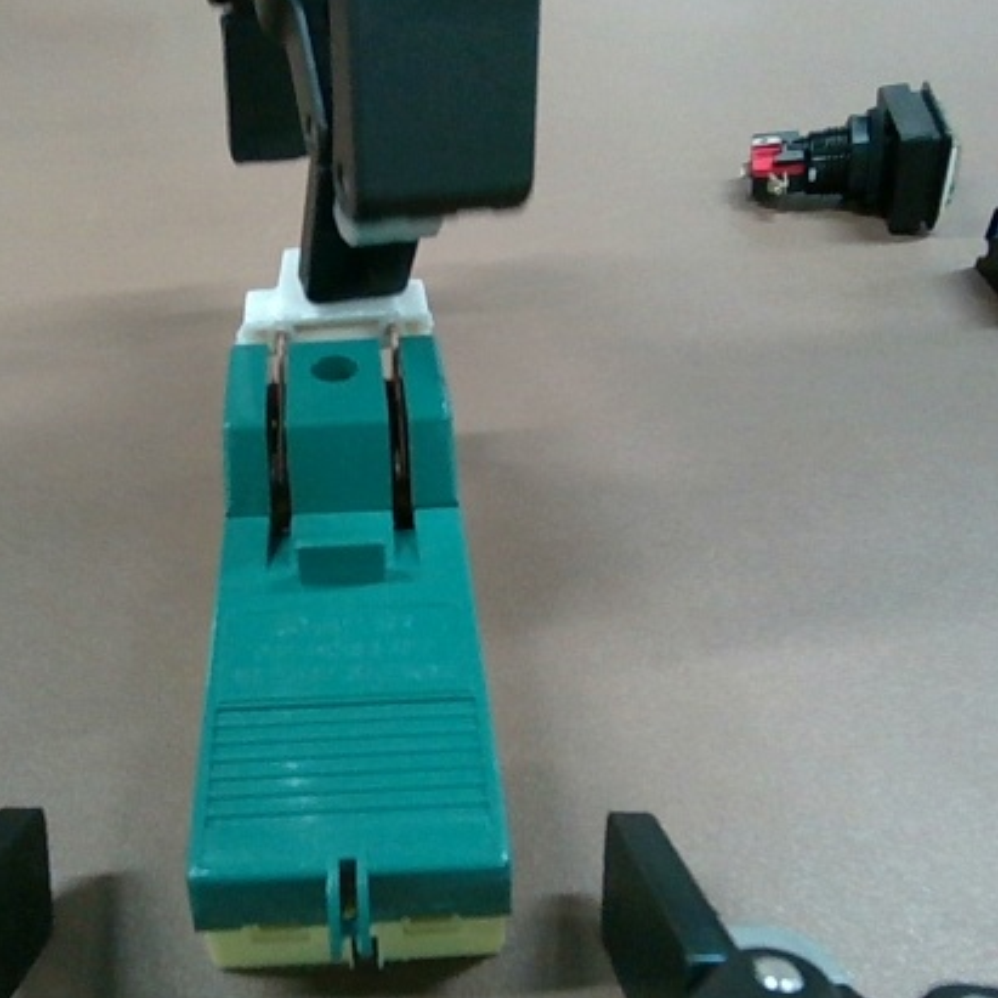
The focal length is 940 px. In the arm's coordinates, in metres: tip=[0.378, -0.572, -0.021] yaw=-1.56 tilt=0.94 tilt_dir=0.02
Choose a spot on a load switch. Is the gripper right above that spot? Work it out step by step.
Load switch: at (350, 722)
Where the gripper would land: (327, 866)
Offset right in the picture: about 0.006 m
Offset up in the picture: about 0.001 m
Picture right, in the arm's axes = (cos(yaw), sin(yaw)) = (cos(-1.56), sin(-1.56)) = (0.011, -1.000)
Picture up, in the arm's axes = (-sin(yaw), cos(yaw)) = (1.000, 0.011)
Move = offset right * picture right + offset up * picture up = 0.006 * (0.011, -1.000) + 0.001 * (1.000, 0.011) = (0.001, -0.006) m
New position = tip + move = (0.378, -0.572) + (0.001, -0.006) = (0.379, -0.578) m
Distance to move = sqrt(0.001^2 + (-0.006)^2) = 0.006 m
Lined up (within 0.02 m)? 0.006 < 0.02, so yes
